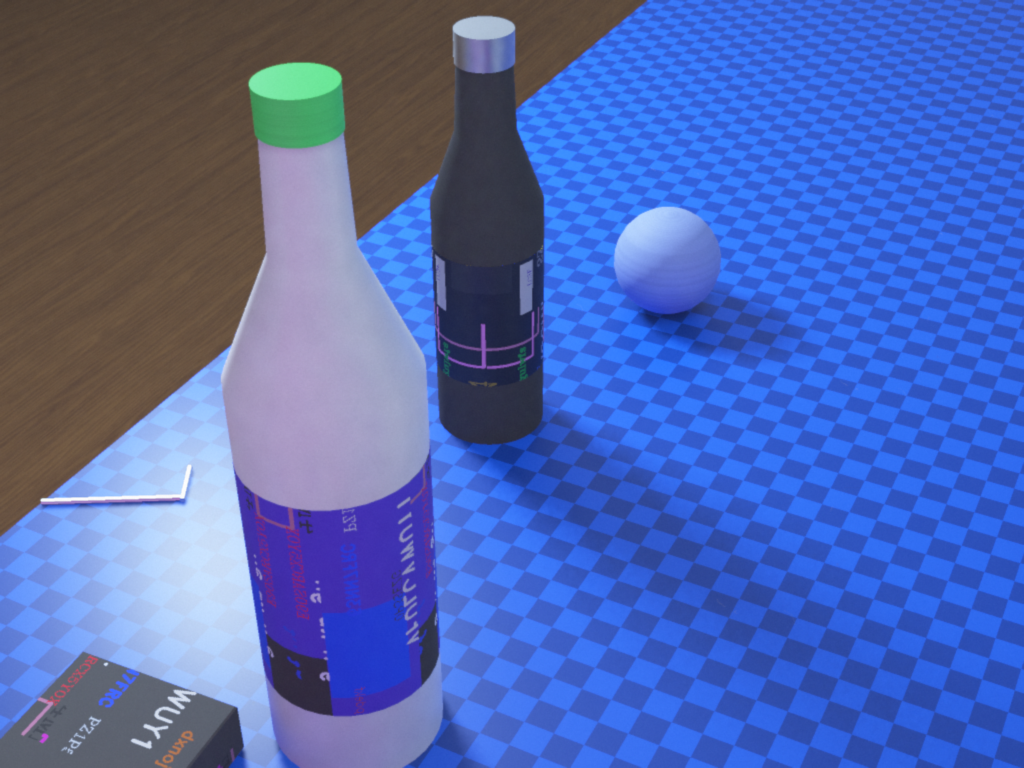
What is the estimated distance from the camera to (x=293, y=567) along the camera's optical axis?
21.42 inches

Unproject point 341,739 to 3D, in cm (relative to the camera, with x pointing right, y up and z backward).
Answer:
(-7.1, -14.8, -59.6)

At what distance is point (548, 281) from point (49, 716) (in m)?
0.45

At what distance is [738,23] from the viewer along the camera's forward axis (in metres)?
1.32

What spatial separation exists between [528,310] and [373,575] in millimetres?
249

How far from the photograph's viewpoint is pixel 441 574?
71.6 centimetres

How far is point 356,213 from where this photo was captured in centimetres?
254.3

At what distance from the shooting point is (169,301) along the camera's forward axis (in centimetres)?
230.5

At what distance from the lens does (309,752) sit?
60.7 centimetres

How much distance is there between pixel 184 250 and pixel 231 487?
1738 millimetres

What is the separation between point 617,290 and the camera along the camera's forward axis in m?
0.94

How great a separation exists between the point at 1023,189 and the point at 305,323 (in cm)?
71.8

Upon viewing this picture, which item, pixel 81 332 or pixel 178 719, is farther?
pixel 81 332

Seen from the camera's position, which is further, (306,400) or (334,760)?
(334,760)

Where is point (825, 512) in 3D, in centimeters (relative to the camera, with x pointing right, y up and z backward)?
(16.4, -6.7, -75.3)

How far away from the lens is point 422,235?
1.00 m

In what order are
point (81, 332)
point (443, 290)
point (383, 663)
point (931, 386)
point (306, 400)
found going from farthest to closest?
1. point (81, 332)
2. point (931, 386)
3. point (443, 290)
4. point (383, 663)
5. point (306, 400)

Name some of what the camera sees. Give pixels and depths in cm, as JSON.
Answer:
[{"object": "ball", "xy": [667, 260], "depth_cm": 86.8}]
